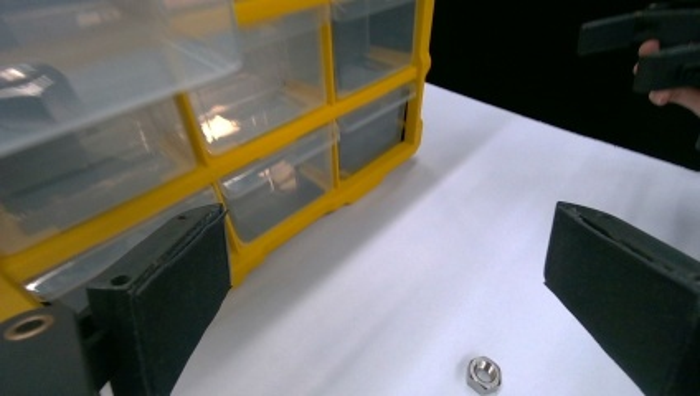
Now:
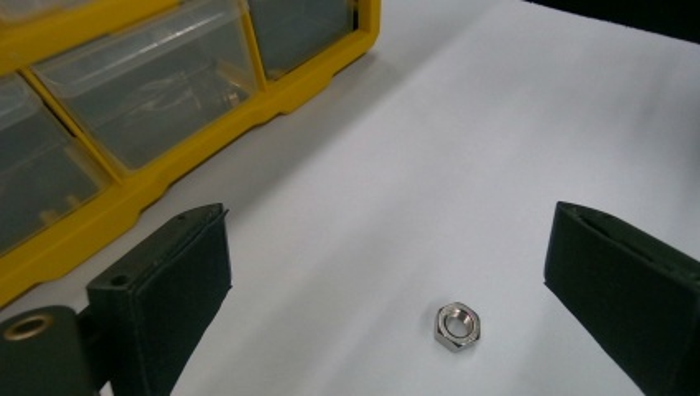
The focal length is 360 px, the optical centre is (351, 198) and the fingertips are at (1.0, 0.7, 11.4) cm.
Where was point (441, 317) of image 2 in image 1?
[472, 366]
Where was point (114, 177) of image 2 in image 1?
[237, 247]
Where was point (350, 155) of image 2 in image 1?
[399, 240]
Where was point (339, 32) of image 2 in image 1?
[390, 143]
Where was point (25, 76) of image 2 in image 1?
[214, 186]
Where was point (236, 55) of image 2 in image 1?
[322, 162]
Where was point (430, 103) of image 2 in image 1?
[460, 201]
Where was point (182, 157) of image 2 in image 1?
[278, 235]
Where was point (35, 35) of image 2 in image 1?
[225, 163]
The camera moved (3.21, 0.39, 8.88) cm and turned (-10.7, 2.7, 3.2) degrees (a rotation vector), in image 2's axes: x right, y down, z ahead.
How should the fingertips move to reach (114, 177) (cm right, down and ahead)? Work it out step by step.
In image 1: (237, 247)
Lens distortion: small
Corrected for the turn = (237, 247) rotated by (10.7, -2.7, -3.2) degrees = (220, 187)
Parallax in x = 220 - 114 = 106 px
Pixels from centre = 220 - 351 = -131 px
Depth = (focal length · move right - pixels from centre · move ahead) / parallax = (360 · 3.21 - (-131) · 8.88) / 106 = (1155.6 - (-1163.28)) / 106 = 2318.88 / 106 = 21.9 cm
Right of the camera ≈ -14.6 cm
Down from the camera ≈ -1.3 cm
From the fingertips = (right, down, depth) - fingertips = (-14.6, -1.3, 21.9) - (1.0, 0.7, 11.4) = (-15.6, -2.0, 10.5) cm
Between the fingers? no
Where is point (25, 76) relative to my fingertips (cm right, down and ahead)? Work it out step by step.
In image 1: (214, 186)
Lens distortion: small
Corrected for the turn = (214, 186) rotated by (10.7, -2.7, -3.2) degrees = (188, 125)
Parallax in x = 188 - 25 = 163 px
Pixels from centre = 188 - 351 = -163 px
Depth = (focal length · move right - pixels from centre · move ahead) / parallax = (360 · 3.21 - (-163) · 8.88) / 163 = (1155.6 - (-1447.44)) / 163 = 2603.04 / 163 = 16.0 cm
Right of the camera = (x - centre x) · depth / focal length = (25 - 351) · 16.0 / 360 = -14.5 cm
Down from the camera = (y - centre y) · depth / focal length = (76 - 198) · 16.0 / 360 = -5.4 cm
From the fingertips = (right, down, depth) - fingertips = (-14.5, -5.4, 16.0) - (1.0, 0.7, 11.4) = (-15.5, -6.1, 4.6) cm
Between the fingers? no
